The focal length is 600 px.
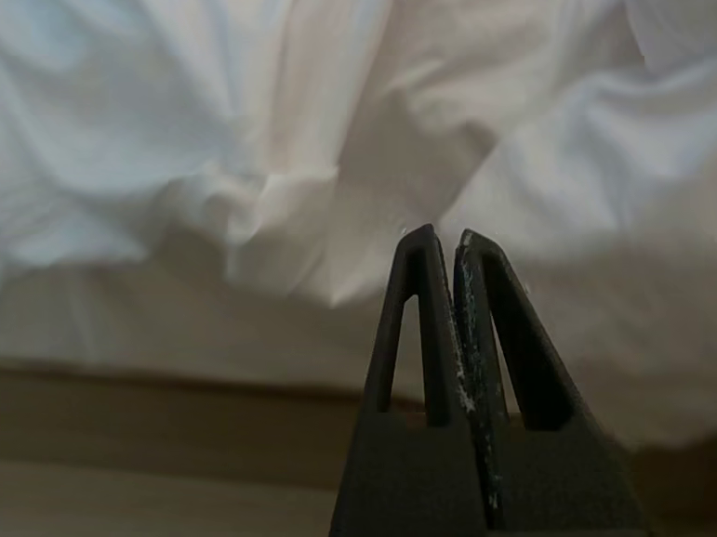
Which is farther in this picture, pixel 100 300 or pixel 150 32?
pixel 100 300

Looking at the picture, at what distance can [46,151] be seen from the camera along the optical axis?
396 mm

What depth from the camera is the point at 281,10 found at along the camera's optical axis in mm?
336

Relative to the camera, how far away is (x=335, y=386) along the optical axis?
1.867 feet

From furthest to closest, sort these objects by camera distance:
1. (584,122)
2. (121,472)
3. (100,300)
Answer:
(121,472) > (100,300) > (584,122)

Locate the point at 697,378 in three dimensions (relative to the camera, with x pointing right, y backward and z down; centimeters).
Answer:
(18.7, -31.7, 6.1)

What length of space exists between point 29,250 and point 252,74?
0.650ft

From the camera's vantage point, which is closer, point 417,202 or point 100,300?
point 417,202

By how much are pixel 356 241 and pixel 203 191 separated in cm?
11.6

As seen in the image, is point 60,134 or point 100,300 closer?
point 60,134

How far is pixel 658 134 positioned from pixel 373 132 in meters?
0.164

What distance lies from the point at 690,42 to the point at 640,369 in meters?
0.169

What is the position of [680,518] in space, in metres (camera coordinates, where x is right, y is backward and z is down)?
(0.440, -0.784, 0.343)

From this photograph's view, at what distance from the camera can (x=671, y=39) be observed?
0.280 metres

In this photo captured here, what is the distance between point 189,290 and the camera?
53.2 cm

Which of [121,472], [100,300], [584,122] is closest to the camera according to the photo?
[584,122]

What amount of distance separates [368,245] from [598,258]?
154 mm

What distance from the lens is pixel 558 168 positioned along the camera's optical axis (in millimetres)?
298

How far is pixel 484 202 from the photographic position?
315 millimetres

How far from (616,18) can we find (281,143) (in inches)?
8.40

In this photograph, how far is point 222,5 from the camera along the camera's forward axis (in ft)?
1.136

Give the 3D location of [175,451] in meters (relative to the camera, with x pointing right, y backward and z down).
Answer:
(-0.242, -0.825, 0.245)

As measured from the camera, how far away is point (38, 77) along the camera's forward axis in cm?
40.9
